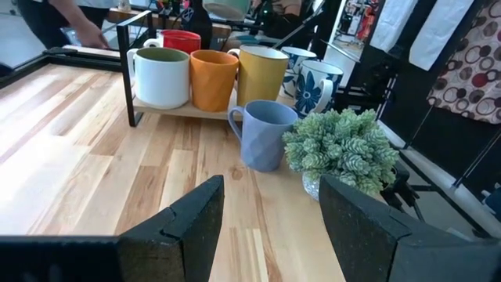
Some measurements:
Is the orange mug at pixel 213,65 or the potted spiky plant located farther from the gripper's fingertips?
orange mug
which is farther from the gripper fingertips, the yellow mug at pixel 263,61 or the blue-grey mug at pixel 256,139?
yellow mug
